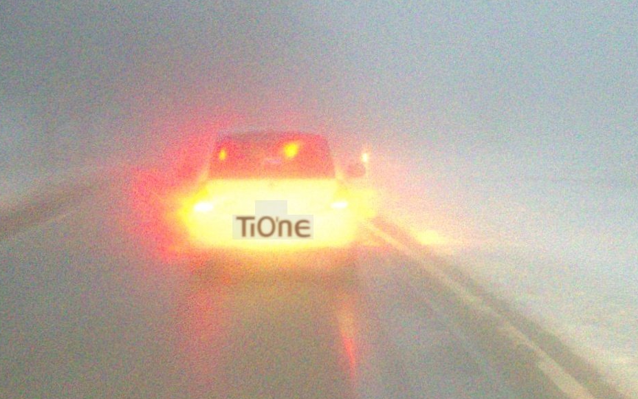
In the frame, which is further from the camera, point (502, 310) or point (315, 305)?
point (315, 305)

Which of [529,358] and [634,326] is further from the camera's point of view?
[634,326]

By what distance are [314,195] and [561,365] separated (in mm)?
7191

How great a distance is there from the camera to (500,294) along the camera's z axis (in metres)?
19.8

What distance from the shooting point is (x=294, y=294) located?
2077 centimetres

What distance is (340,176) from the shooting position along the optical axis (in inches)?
821

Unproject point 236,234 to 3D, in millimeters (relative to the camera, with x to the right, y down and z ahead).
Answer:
(-729, 313, 20886)

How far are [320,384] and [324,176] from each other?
8.01 m

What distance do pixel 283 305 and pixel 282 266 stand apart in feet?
1.15

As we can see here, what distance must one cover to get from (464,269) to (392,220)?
1.16 metres

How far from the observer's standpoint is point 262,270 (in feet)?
68.5

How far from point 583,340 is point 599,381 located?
2.85 metres

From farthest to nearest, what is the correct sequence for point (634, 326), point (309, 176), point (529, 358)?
1. point (309, 176)
2. point (634, 326)
3. point (529, 358)

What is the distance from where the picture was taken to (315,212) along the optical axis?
68.6 feet

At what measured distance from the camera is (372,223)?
20960 millimetres

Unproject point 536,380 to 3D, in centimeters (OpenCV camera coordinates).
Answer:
(124, 102, 1344)

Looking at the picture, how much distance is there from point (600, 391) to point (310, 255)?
8.37 meters

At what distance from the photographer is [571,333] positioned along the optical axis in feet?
51.7

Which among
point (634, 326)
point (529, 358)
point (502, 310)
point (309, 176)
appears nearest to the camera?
point (529, 358)

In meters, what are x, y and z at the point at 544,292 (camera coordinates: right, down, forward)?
(1.88, 0.77, 19.55)

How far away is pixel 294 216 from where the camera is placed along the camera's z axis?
20921mm

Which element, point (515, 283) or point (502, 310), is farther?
point (515, 283)

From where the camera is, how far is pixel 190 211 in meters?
21.1
